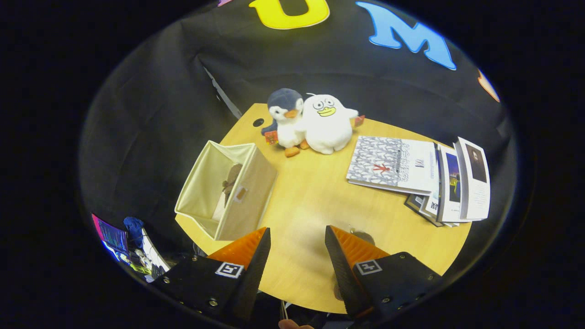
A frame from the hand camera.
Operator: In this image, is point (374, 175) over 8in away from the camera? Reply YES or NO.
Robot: YES
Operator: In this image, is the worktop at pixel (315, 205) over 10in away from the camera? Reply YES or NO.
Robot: YES
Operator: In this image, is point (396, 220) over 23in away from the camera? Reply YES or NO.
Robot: NO
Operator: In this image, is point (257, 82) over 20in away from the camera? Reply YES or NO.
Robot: YES
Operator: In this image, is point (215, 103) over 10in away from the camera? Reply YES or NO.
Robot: YES
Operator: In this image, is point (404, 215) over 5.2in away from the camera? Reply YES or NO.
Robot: YES
